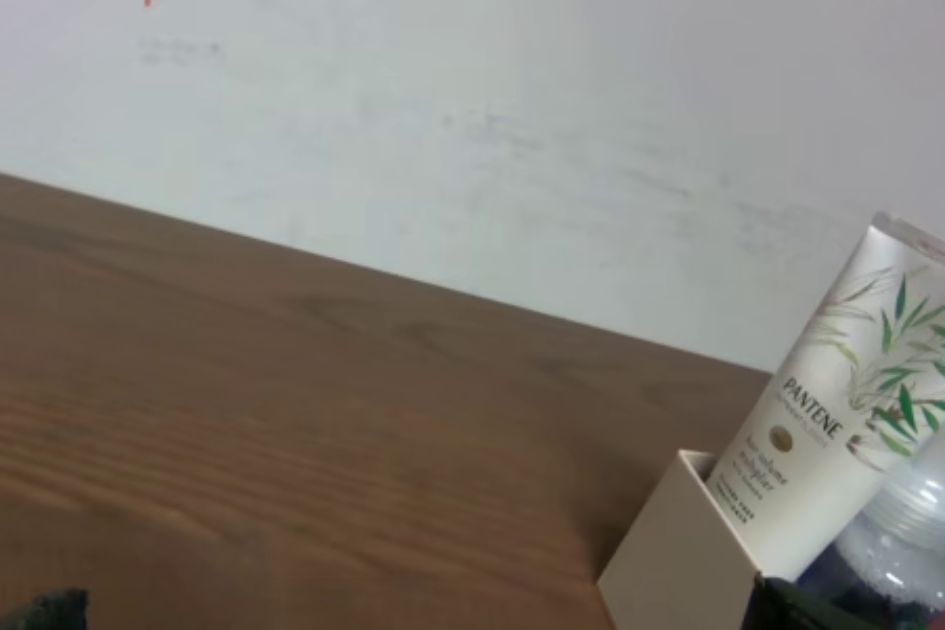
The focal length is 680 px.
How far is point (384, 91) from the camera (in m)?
0.534
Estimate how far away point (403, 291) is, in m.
0.593
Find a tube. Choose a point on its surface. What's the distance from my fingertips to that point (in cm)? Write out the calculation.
Where the fingertips would meet: at (396, 618), depth ≈ 9.5 cm
Tube: at (922, 321), depth ≈ 22.1 cm
Forward = object depth - fingertip depth = 22.1 - 9.5 = 12.6 cm
Right of the fingertips ≈ 17.2 cm
Down from the fingertips ≈ -5.2 cm
Distance = √(forward² + right² + down²) = √(12.6² + 17.2² + (-5.2)²) = 21.9 cm
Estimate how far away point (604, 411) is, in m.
0.513
